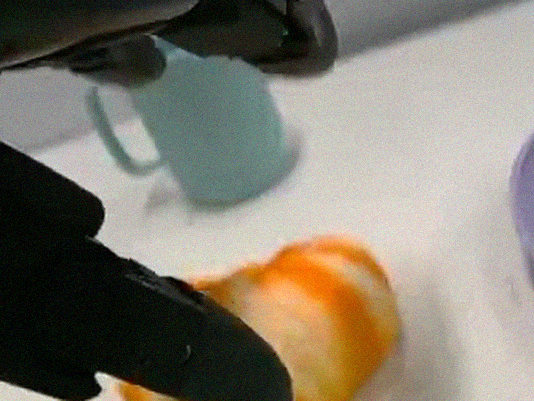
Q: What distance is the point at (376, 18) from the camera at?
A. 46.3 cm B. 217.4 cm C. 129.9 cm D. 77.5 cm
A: A. 46.3 cm
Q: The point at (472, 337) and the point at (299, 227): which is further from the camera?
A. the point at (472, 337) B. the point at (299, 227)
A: B. the point at (299, 227)
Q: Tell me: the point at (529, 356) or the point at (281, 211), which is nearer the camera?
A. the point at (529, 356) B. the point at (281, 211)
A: A. the point at (529, 356)
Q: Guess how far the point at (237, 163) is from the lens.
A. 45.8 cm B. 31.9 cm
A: B. 31.9 cm
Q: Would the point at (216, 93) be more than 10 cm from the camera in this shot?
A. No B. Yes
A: B. Yes
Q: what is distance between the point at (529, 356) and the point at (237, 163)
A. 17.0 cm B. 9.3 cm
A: A. 17.0 cm
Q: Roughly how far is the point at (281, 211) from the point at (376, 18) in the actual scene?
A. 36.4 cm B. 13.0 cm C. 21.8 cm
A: C. 21.8 cm
